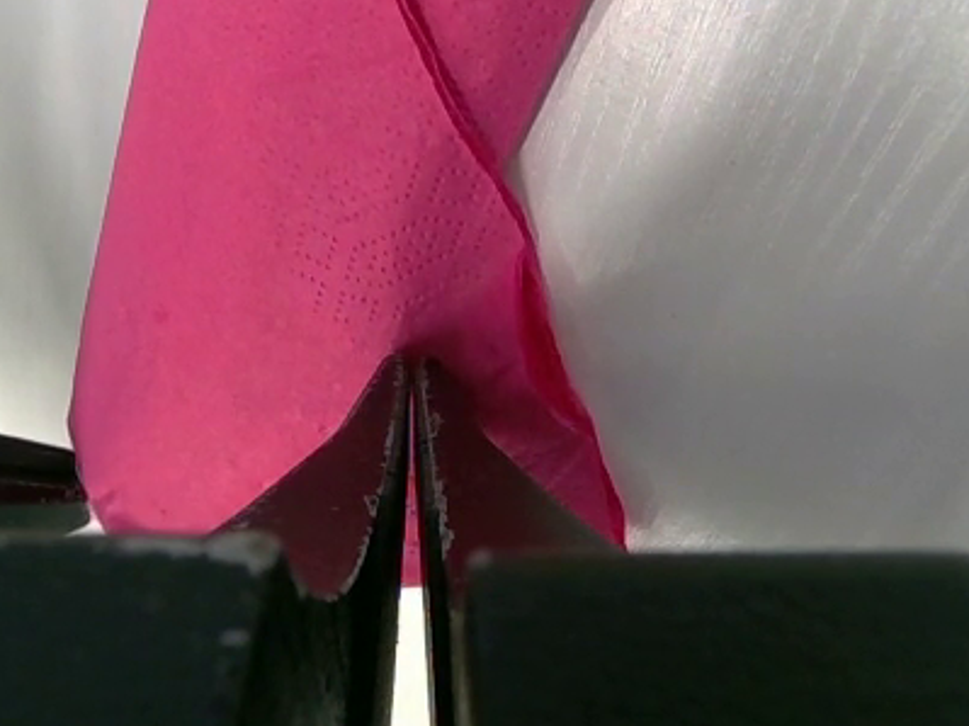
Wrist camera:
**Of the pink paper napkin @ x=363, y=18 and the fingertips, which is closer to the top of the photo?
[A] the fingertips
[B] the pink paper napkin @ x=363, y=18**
B

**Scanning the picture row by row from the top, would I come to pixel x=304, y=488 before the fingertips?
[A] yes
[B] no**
B

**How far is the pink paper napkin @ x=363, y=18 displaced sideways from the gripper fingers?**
0.006 meters to the left

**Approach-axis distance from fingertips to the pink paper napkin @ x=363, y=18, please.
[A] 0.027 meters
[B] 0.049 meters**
A

